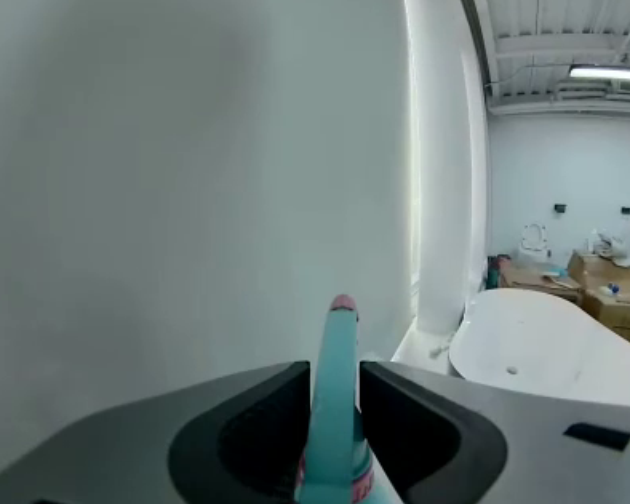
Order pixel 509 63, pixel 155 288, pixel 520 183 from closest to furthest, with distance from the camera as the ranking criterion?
pixel 155 288 → pixel 509 63 → pixel 520 183

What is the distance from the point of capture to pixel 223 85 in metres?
0.27

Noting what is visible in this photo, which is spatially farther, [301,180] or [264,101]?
[301,180]

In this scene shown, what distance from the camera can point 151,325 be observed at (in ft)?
0.79

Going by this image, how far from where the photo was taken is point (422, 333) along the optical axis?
40.57 inches

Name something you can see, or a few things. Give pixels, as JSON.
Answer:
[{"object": "bottle", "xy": [347, 476]}]

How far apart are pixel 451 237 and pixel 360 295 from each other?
522mm

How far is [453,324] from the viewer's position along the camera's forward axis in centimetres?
95.4

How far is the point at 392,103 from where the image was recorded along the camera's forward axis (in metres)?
0.67

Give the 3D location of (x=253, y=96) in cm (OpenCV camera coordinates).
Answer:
(-9.3, -22.2, 30.8)

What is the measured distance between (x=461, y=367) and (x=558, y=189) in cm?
373.2

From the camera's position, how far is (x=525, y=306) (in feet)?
3.08

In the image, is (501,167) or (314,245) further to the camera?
(501,167)

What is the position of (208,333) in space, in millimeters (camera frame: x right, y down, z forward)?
(-138, 105, 296)

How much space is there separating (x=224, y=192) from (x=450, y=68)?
1.00 metres

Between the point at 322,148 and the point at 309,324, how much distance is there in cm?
33.9

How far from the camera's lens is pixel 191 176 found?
0.859ft

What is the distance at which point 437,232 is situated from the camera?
0.89 meters
